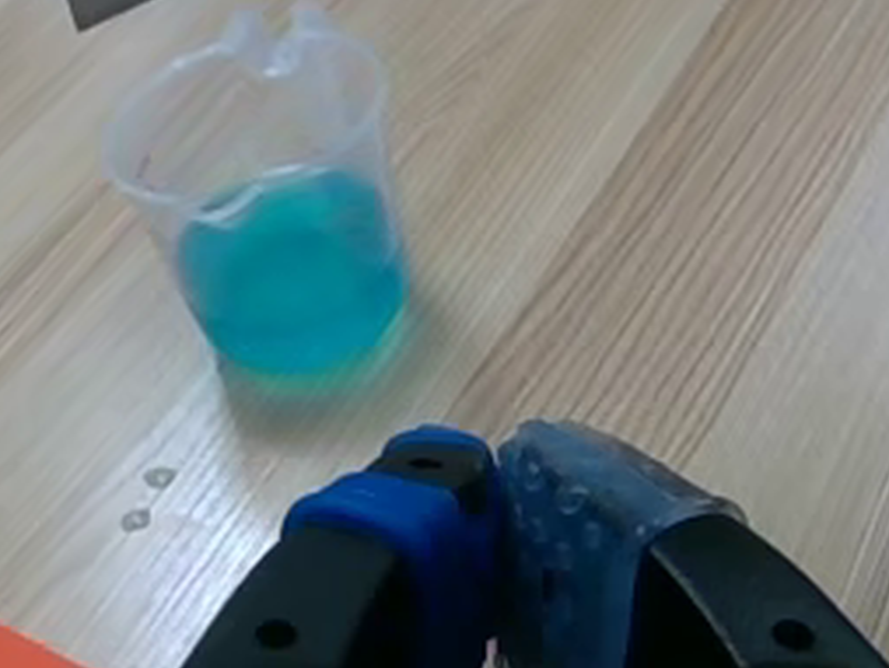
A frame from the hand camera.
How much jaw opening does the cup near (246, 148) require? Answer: 7.8 centimetres
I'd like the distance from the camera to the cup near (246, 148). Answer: 49.0 centimetres
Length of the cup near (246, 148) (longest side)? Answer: 11.6 centimetres
